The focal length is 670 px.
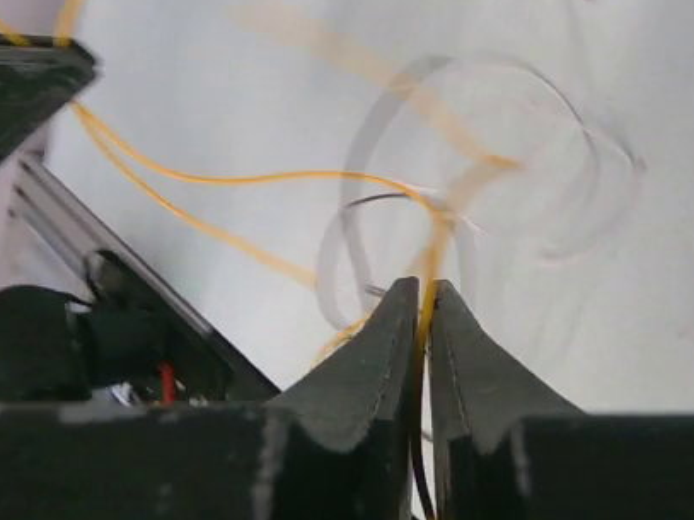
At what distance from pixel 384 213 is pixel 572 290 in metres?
0.132

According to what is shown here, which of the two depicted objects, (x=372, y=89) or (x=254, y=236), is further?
(x=254, y=236)

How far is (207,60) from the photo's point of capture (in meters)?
0.537

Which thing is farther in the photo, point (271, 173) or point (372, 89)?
point (271, 173)

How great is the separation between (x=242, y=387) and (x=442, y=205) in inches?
8.92

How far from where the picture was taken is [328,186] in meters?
0.451

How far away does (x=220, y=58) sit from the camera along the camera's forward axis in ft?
1.720

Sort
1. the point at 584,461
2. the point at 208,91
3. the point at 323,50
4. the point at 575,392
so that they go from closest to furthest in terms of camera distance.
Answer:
the point at 584,461 < the point at 575,392 < the point at 323,50 < the point at 208,91

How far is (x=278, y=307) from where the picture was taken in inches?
19.35

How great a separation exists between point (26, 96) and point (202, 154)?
12.01 inches

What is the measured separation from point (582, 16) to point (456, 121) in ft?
0.300

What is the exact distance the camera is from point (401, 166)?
1.333 ft

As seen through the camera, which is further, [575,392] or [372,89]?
[372,89]

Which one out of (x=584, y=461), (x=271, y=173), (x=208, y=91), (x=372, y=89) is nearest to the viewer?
(x=584, y=461)

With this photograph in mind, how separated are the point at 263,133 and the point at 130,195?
0.622 feet

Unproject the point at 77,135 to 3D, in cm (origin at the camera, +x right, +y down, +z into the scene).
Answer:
(-26.6, -12.5, 68.8)

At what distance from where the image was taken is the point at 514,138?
35.2 cm

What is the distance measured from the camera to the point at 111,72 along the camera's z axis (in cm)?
63.7

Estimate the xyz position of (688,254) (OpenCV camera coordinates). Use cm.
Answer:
(15.8, -0.2, 29.3)

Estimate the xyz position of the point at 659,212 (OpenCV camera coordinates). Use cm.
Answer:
(14.8, -2.2, 30.1)

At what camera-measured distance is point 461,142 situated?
37.5 cm

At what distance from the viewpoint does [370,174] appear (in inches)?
16.71

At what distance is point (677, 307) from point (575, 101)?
0.114 m
